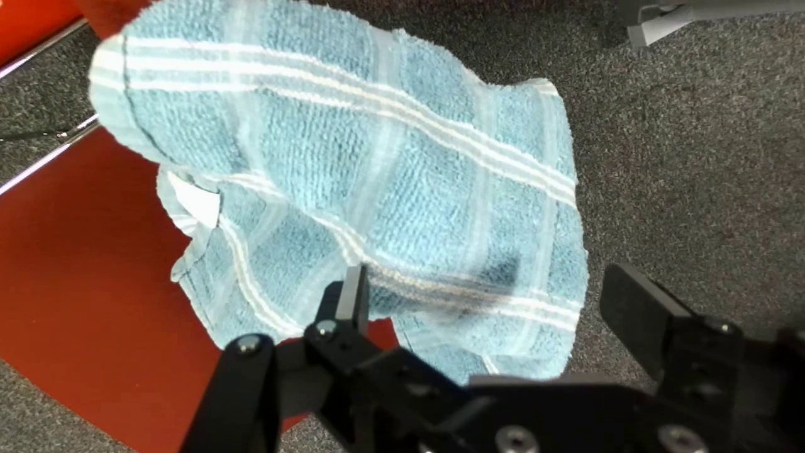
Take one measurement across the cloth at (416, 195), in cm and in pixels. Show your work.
Physical span ≈ 19.4 cm
Edge pixels: (144, 157), (580, 219)
Apparent span = √((580 - 144)² + (219 - 157)²) = 440 px
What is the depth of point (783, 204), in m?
1.17
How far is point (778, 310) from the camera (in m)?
1.31
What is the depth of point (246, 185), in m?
0.18
